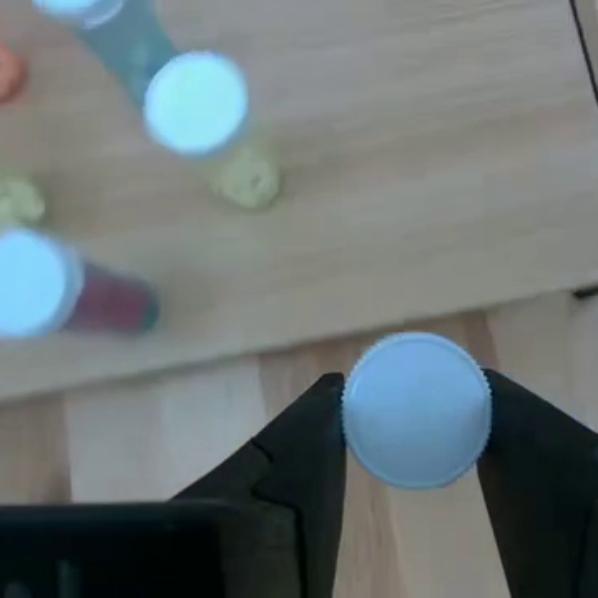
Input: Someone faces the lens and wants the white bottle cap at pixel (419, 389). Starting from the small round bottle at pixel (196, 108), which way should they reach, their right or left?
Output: left
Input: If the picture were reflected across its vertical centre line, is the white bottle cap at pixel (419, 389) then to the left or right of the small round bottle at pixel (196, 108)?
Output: left
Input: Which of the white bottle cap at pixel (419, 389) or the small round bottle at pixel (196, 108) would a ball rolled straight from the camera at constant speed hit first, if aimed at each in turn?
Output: the white bottle cap
